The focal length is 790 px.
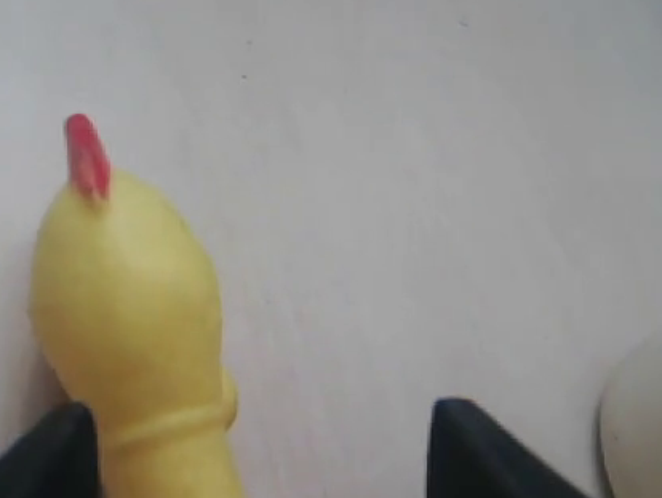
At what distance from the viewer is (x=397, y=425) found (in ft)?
0.735

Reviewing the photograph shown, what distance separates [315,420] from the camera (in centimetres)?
21.0

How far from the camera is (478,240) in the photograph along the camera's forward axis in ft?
0.917

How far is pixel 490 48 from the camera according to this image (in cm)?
34.1

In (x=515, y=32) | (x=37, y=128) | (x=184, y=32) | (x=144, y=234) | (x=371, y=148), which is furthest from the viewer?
(x=515, y=32)

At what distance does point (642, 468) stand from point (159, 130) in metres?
0.177

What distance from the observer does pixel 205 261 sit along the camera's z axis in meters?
0.150

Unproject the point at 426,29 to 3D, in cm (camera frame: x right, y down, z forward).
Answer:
(3.8, -8.9, 32.4)

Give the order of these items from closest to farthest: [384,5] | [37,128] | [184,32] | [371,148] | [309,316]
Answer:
[37,128] < [309,316] < [184,32] < [371,148] < [384,5]

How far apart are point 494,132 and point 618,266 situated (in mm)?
70

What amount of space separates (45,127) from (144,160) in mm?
28

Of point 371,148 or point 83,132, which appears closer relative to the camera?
point 83,132

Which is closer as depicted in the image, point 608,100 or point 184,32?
point 184,32

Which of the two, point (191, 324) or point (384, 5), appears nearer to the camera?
point (191, 324)

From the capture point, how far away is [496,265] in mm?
279

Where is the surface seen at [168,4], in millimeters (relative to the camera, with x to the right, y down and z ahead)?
(-53, -80, 253)

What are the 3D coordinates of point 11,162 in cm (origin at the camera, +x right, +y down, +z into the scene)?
(-8.1, -2.2, 19.6)

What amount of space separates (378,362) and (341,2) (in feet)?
0.480

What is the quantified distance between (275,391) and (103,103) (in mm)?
95

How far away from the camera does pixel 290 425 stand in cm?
20.6

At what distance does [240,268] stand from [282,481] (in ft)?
0.193

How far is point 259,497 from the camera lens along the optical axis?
191mm

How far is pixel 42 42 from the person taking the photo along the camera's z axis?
0.718 ft
